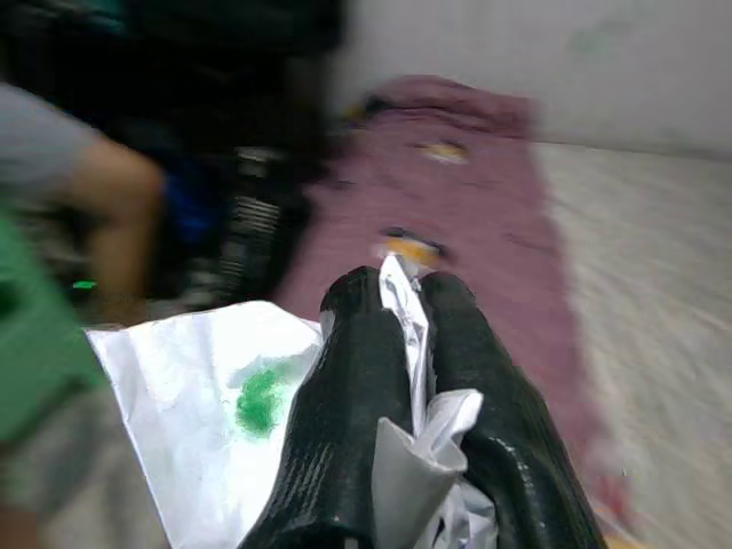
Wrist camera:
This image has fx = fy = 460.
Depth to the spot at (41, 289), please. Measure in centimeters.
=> 86.8 cm
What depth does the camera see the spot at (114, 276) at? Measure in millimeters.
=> 910 mm
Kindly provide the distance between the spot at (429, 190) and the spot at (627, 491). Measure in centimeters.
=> 62.3 cm
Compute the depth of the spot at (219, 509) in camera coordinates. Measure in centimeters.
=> 7.9 cm
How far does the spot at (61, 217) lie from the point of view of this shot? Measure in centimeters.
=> 98.1 cm
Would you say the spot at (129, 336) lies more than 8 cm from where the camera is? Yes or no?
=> yes
